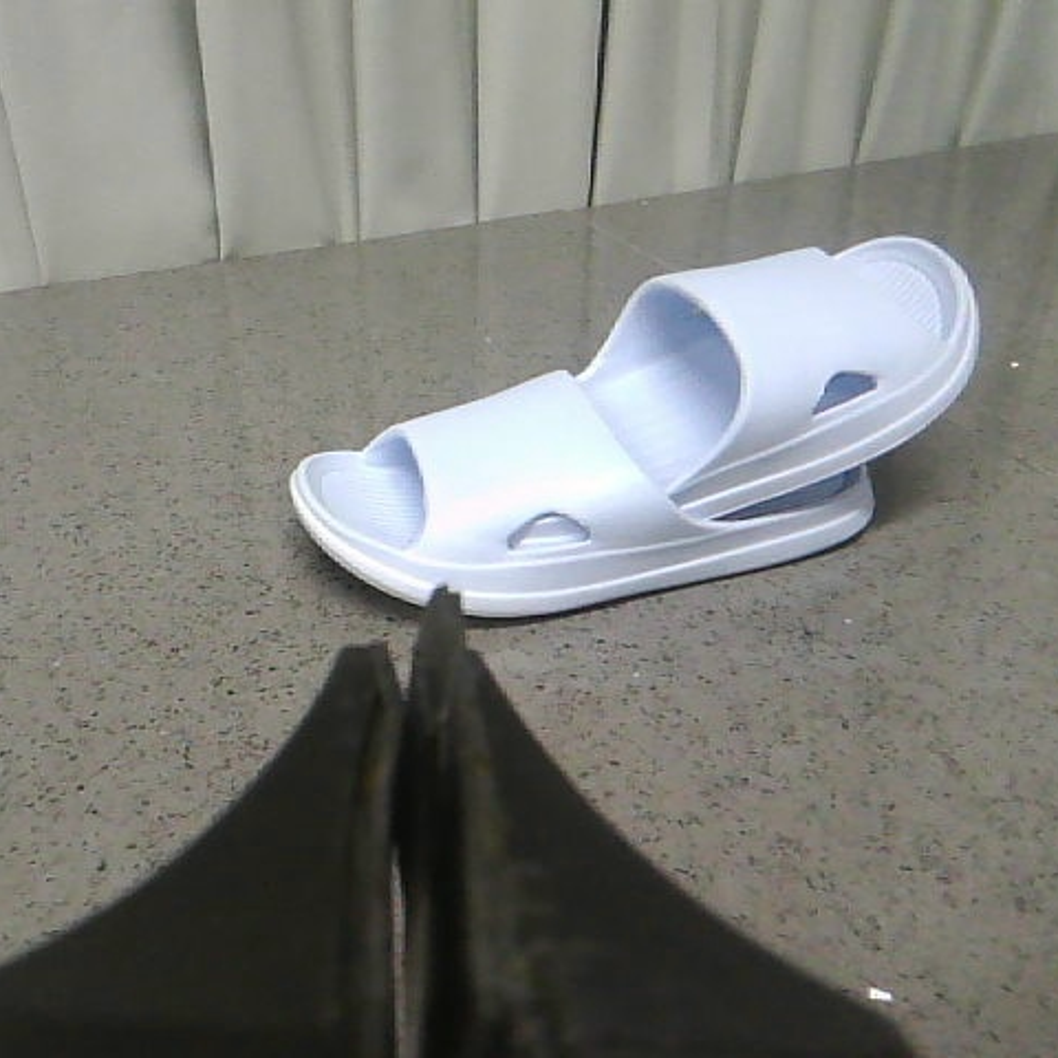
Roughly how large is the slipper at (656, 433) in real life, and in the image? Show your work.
Real size ≈ 26.0 cm
Edges: (298, 513), (974, 363)
Size in the image = √((974 − 298)² + (513 − 363)²) = 692 px
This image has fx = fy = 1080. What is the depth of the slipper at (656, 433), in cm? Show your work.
Distance from the camera = focal length × real size ÷ size in the image = 1080 × 26.0 ÷ 692 = 40.6 cm
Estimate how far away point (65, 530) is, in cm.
45.7
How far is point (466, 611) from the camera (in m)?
0.385
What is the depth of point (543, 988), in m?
0.061
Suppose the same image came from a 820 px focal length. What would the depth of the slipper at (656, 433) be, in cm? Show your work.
Distance from the camera = focal length × real size ÷ size in the image = 820 × 26.0 ÷ 692 = 30.8 cm
